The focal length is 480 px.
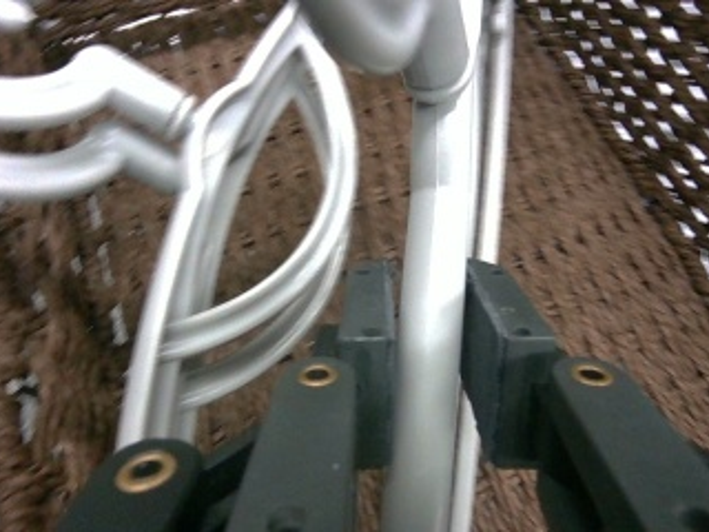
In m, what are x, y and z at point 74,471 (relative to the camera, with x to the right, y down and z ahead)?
(-0.073, 0.053, 0.129)

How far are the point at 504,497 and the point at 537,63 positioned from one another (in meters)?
0.21

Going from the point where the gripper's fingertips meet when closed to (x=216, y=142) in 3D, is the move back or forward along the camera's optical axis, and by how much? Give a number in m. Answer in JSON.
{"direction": "forward", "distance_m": 0.031}

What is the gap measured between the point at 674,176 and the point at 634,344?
8.0cm

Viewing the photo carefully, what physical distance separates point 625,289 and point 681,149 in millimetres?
66

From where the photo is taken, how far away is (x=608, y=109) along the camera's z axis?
0.755ft

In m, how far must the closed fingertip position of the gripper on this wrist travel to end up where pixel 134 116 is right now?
0.09

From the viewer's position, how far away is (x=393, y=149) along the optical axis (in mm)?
224

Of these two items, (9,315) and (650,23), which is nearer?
(9,315)

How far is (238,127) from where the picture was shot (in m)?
0.15

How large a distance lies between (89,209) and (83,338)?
7.0 cm

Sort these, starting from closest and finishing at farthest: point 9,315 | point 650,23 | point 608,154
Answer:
point 9,315 < point 650,23 < point 608,154

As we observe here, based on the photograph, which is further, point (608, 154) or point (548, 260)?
point (608, 154)

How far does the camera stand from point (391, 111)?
0.23 m

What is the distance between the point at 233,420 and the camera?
181mm

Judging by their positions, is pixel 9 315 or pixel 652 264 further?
pixel 652 264

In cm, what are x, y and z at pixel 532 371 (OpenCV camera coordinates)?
(2.8, 1.6, 7.3)

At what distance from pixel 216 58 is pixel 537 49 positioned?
16.6 centimetres

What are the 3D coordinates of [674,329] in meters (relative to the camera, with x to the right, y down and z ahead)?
(0.134, 0.026, 0.192)

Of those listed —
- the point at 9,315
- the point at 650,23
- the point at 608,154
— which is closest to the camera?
the point at 9,315

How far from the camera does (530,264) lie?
202mm

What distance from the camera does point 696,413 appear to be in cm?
17.9

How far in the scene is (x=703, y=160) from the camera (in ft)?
0.62

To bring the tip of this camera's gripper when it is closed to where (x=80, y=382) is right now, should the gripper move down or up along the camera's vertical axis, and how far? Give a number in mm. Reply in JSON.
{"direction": "down", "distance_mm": 28}

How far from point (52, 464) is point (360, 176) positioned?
0.15 metres

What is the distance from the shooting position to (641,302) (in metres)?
0.20

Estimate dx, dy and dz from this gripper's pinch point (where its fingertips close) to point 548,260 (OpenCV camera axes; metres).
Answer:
(0.067, -0.010, 0.091)
